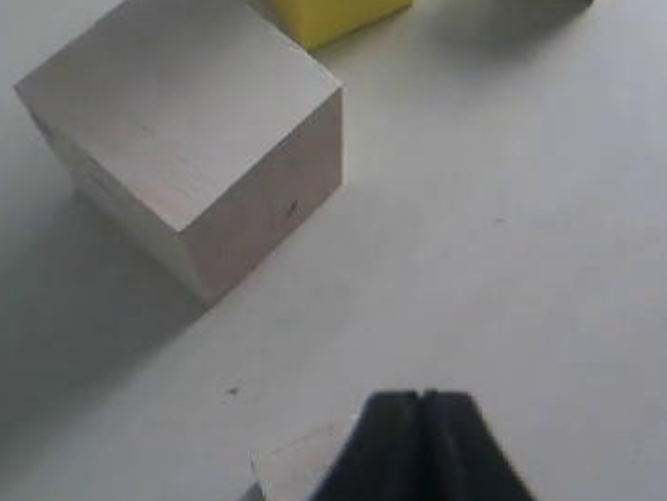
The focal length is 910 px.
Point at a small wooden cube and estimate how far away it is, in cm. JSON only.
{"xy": [183, 111], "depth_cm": 31.1}
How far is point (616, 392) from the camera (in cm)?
36.3
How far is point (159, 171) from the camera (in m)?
0.302
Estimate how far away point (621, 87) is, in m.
0.424
